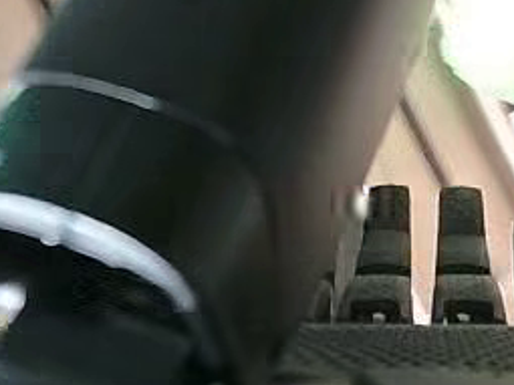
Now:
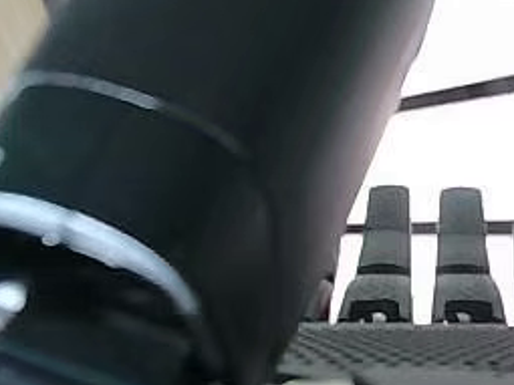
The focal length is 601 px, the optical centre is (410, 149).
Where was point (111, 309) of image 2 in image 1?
on the gripper
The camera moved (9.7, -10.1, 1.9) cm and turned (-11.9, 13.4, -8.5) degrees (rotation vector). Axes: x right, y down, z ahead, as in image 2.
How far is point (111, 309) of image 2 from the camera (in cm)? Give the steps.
Match in image 1: it moves with the camera, so can't triangulate
Depth ≈ 4.9 cm
